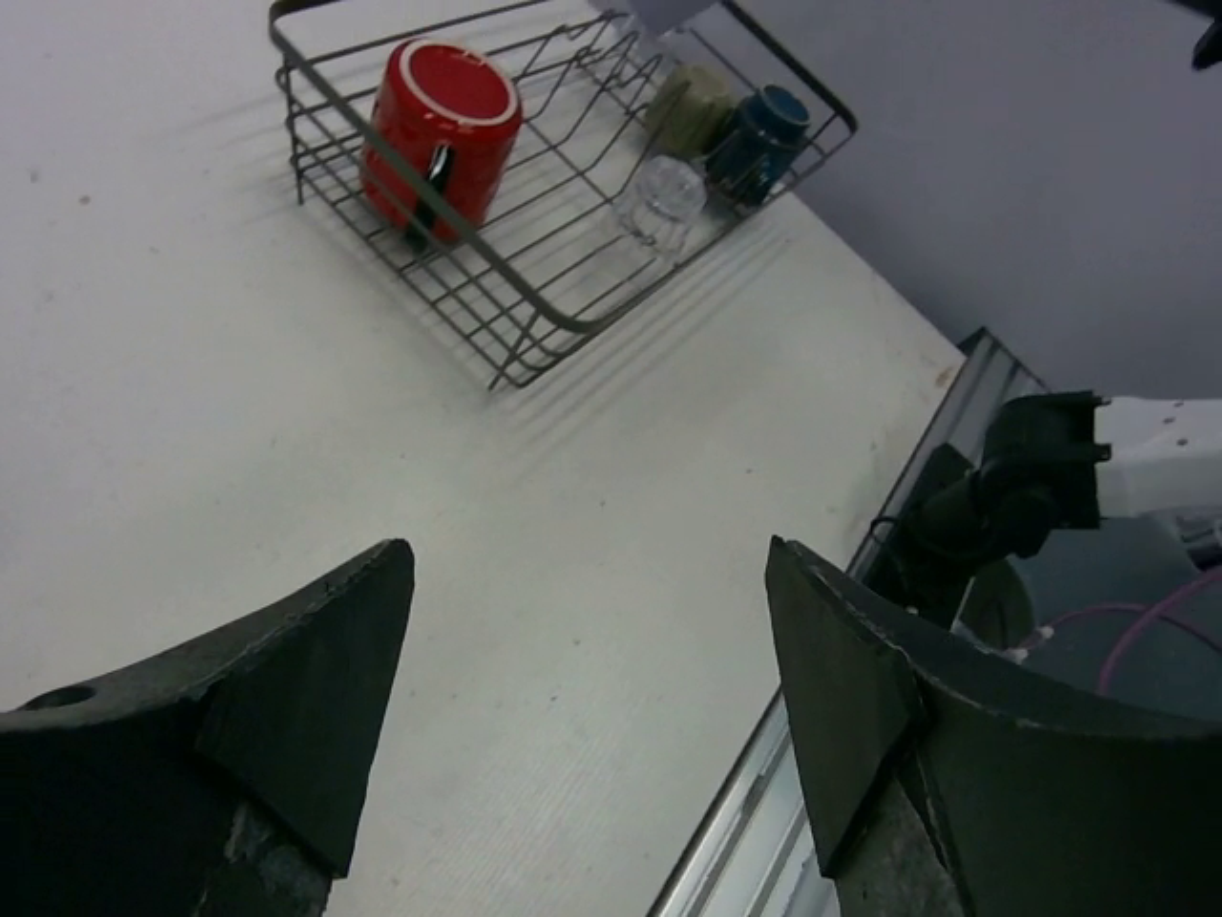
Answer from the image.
Query: I'm curious how wide the navy cup at [762, 140] is. In cm, please. A rough figure will do. Don't use digits.
Result: seven centimetres
Query: Not the pixel distance, the real one: how far is the olive-grey cup at [692, 113] from the navy cup at [762, 140] (cm)? A rough figure will do. Don't use digits.
Result: six centimetres
Query: Can you estimate how long the navy cup at [762, 140] is (cm)? A rough figure will do. Don't use digits.
Result: nine centimetres
